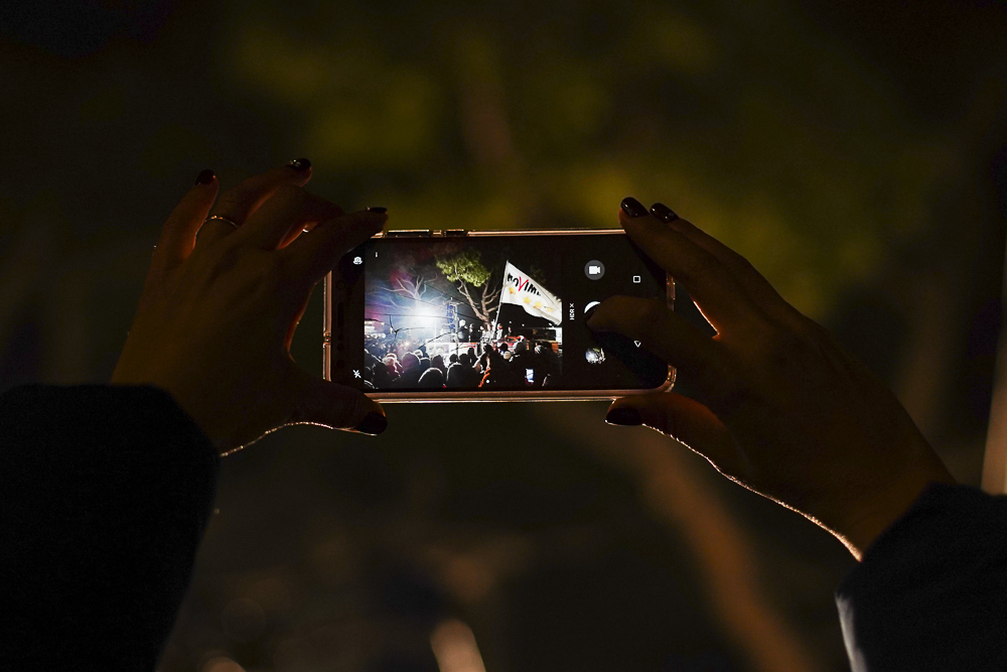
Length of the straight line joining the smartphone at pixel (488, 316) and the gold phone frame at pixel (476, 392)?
Approximately 0.032 m
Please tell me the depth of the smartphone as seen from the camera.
Approximately 0.328 m
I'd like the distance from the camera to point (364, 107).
Approximately 0.392 m
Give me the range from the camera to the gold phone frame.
Approximately 0.324 m
